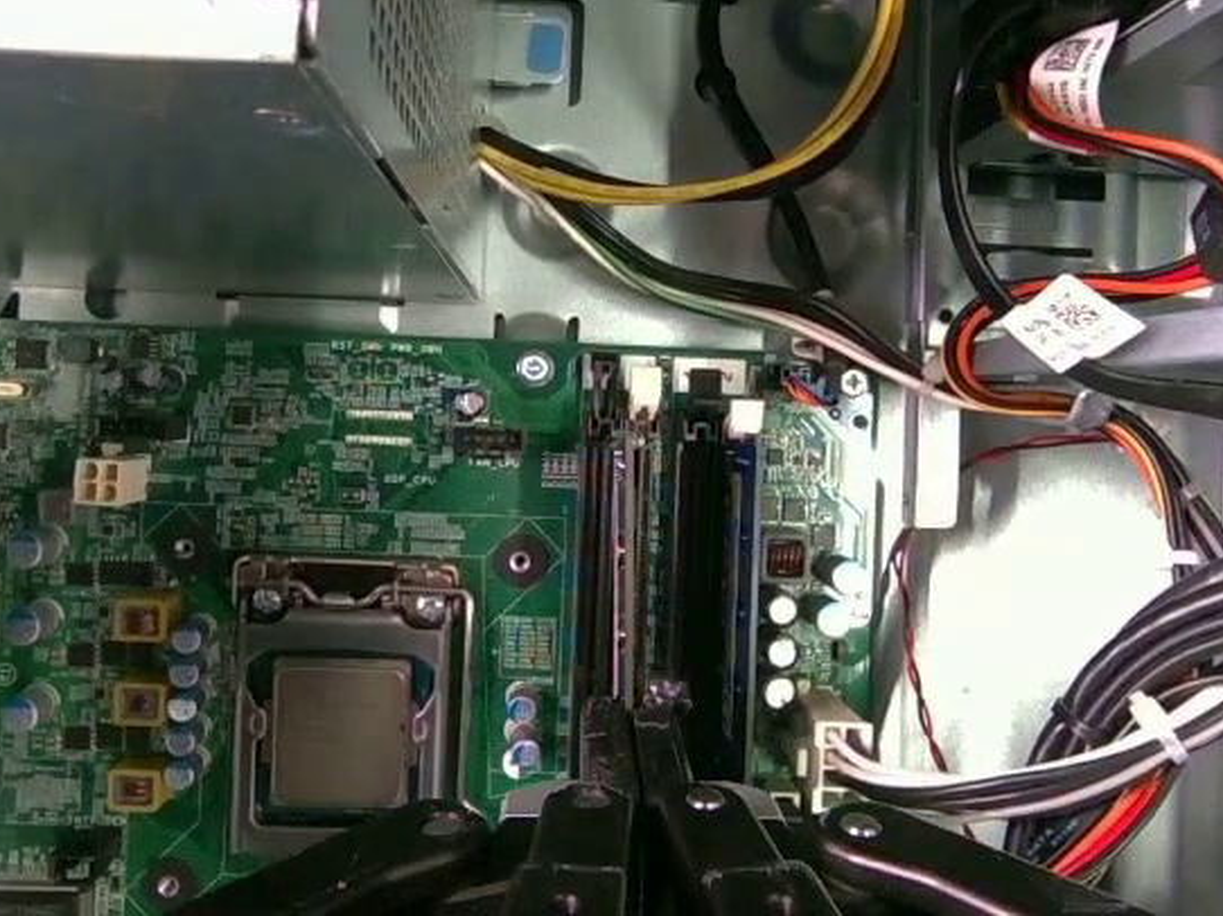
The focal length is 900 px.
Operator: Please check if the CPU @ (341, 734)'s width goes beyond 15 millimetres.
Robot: Yes
